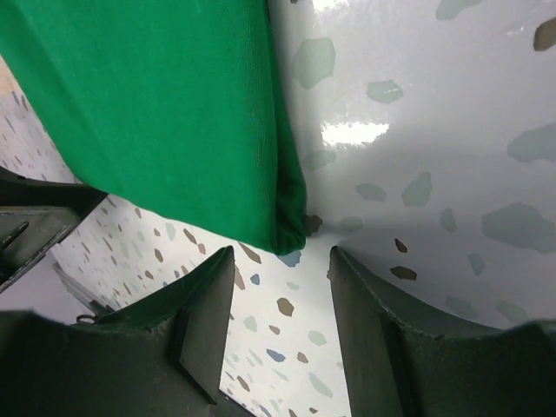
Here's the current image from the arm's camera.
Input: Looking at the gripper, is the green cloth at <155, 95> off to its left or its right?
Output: left
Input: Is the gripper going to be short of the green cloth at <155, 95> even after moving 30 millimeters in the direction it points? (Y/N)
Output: Y
